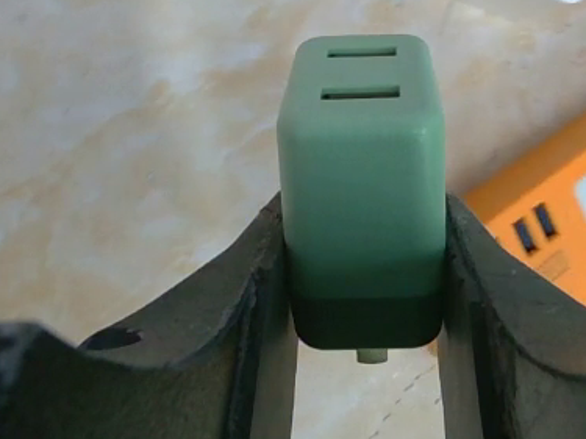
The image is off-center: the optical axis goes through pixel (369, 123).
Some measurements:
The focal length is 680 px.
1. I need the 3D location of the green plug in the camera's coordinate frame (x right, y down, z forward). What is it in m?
(-0.001, 0.007, 0.101)
